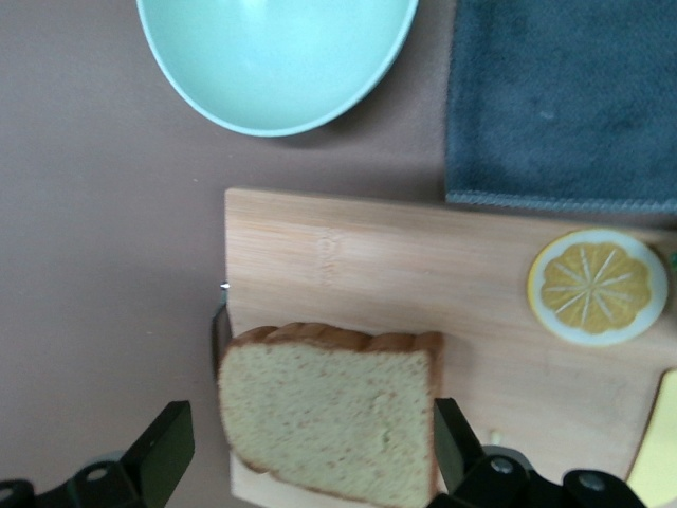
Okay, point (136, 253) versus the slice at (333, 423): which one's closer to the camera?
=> slice at (333, 423)
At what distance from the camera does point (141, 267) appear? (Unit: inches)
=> 11.9
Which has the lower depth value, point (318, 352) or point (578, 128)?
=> point (578, 128)
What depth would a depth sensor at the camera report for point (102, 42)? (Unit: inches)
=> 10.4
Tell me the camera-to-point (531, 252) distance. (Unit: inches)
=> 8.0
